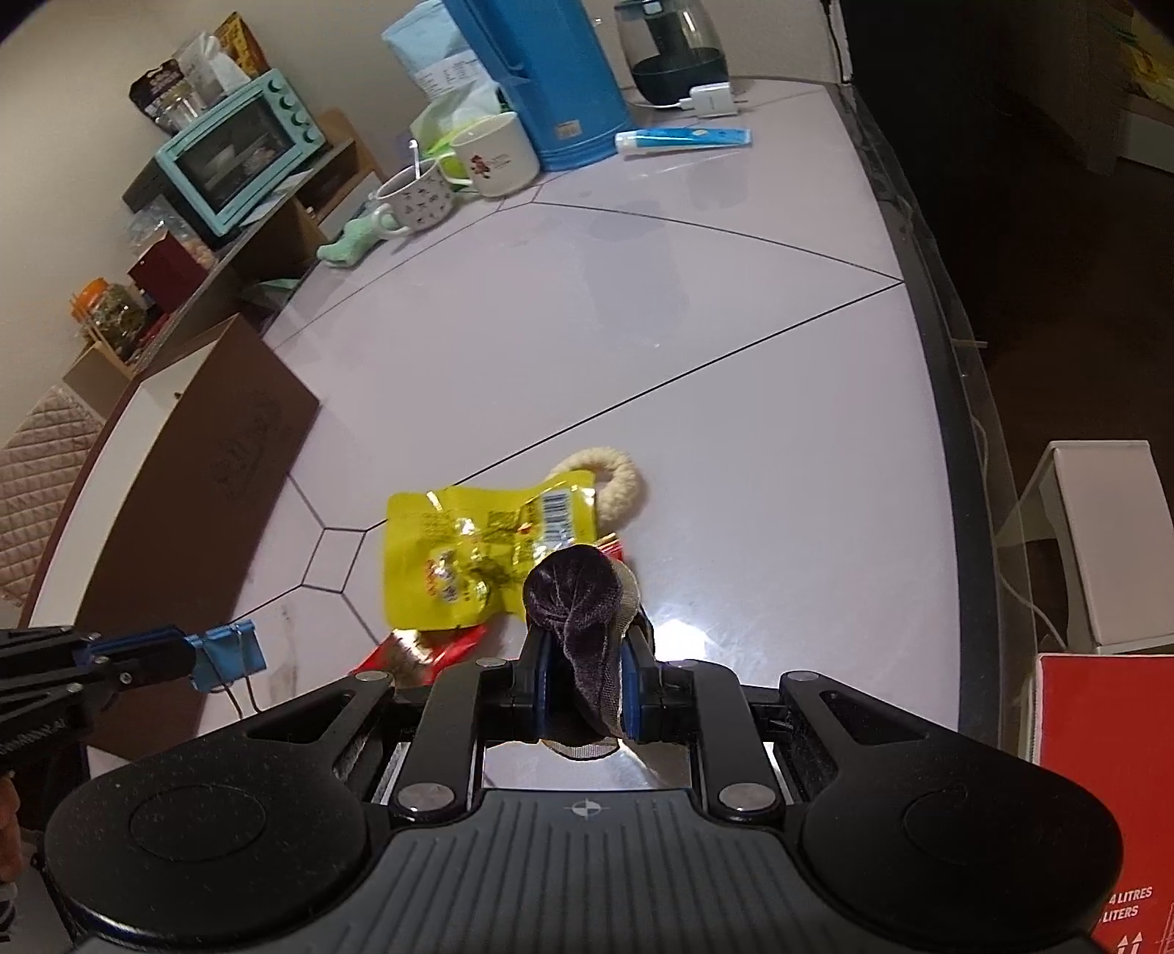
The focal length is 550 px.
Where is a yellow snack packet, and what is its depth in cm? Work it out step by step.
Position in the image: (462, 551)
Endpoints: (384, 565), (594, 539)
Apparent size = √((594 − 384)² + (565 − 539)²) = 212 px
True size ≈ 10.3 cm
Depth = focal length × true size / apparent size = 550 × 10.3 / 212 = 26.7 cm
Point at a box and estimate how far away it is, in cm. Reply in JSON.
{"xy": [156, 534], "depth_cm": 29.1}
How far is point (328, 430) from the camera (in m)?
0.42
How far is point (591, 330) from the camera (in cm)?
36.6
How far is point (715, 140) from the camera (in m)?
0.46
